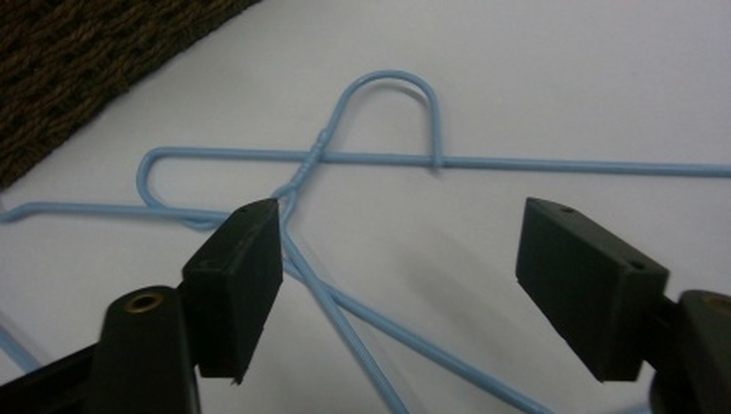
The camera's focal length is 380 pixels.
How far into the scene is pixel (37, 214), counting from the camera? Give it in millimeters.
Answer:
The depth is 193 mm.
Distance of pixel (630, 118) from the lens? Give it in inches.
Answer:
Around 7 in.
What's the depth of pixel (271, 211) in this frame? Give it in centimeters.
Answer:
Its depth is about 9 cm.
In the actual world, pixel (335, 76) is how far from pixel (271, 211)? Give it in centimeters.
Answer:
About 13 cm.
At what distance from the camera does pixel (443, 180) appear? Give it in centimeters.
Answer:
Depth: 17 cm.
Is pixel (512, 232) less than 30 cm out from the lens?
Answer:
Yes.
